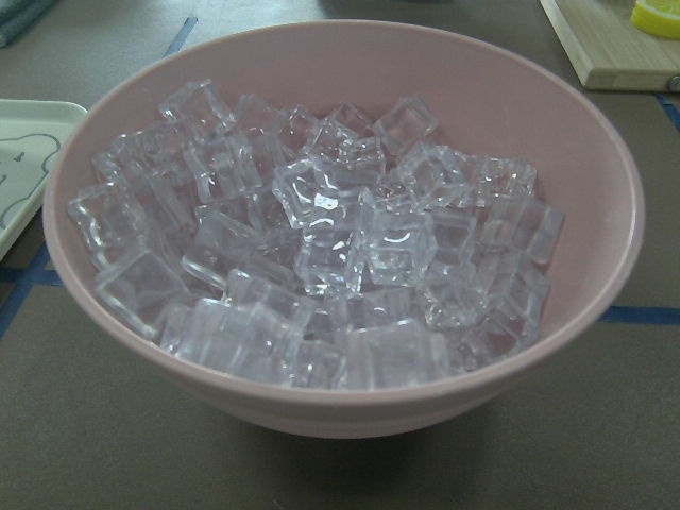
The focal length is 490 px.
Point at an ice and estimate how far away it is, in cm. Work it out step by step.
Location: (409, 121)
Opposite edges: (383, 140), (426, 108)
Span in the image = sqrt((426 - 383)^2 + (140 - 108)^2) = 54 px
Physical span: about 2.6 cm
Distance = focal length * physical span / span in the image = 490 * 2.6 / 54 = 23.6 cm
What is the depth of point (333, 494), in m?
0.187
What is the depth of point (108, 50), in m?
0.431
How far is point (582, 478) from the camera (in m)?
0.192
